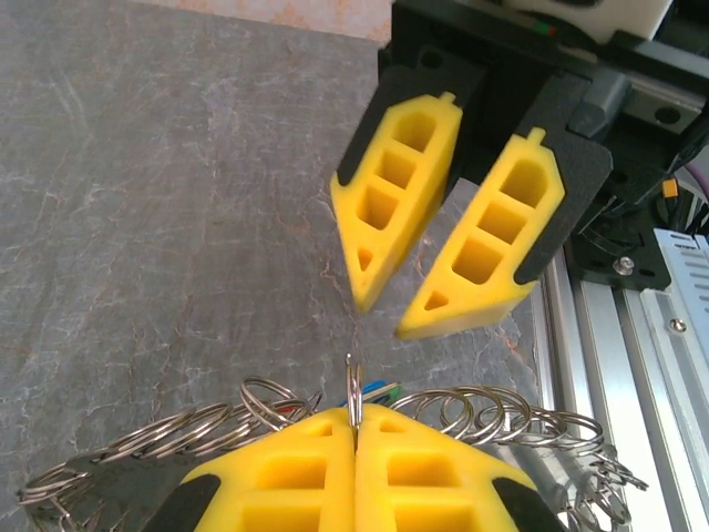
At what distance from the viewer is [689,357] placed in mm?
276

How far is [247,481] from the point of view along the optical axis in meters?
0.064

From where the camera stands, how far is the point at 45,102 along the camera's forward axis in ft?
1.331

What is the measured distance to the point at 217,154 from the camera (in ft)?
1.226

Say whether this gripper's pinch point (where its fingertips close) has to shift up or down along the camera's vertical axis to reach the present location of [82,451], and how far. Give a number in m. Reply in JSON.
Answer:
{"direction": "down", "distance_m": 0.057}

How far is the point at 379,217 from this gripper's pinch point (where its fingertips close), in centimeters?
6.3

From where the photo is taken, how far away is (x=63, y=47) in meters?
0.476

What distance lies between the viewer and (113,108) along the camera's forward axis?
0.407 meters

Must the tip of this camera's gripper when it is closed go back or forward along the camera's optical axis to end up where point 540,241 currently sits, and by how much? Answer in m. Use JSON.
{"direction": "forward", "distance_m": 0.017}

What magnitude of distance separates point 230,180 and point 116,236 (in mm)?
97

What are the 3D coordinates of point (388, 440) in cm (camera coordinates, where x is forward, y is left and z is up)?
(7.4, -0.7, -3.0)

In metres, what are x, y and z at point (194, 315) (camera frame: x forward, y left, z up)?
(0.270, 0.096, -0.030)

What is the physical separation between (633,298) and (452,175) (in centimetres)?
23.3

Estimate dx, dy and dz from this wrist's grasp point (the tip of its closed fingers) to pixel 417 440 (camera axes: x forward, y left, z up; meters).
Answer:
(-0.019, -0.010, 0.005)

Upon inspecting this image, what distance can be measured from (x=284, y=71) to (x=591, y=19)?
16.16 inches

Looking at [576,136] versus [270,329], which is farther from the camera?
[270,329]

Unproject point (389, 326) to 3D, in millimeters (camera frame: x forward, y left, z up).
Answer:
(276, -25, -37)

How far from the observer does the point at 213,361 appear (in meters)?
0.251

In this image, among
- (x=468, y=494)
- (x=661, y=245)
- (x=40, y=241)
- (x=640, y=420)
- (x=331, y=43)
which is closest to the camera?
(x=468, y=494)

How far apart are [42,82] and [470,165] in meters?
0.458

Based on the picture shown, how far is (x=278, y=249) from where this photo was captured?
31.0 centimetres

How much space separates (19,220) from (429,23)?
12.58 inches

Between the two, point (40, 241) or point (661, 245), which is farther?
point (661, 245)

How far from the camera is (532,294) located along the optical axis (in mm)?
302

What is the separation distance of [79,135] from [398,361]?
1.104 feet

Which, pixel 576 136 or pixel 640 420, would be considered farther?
pixel 640 420

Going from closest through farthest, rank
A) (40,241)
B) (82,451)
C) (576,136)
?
1. (576,136)
2. (82,451)
3. (40,241)
